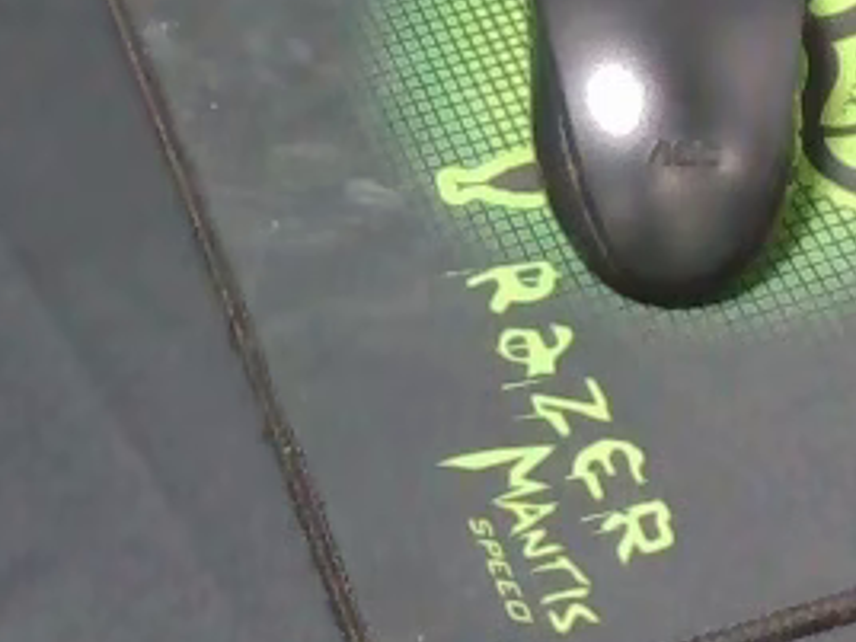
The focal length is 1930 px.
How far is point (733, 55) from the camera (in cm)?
39.5
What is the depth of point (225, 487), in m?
0.39
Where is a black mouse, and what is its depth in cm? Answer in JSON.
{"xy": [659, 81], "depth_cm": 39.3}
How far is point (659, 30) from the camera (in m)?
0.40
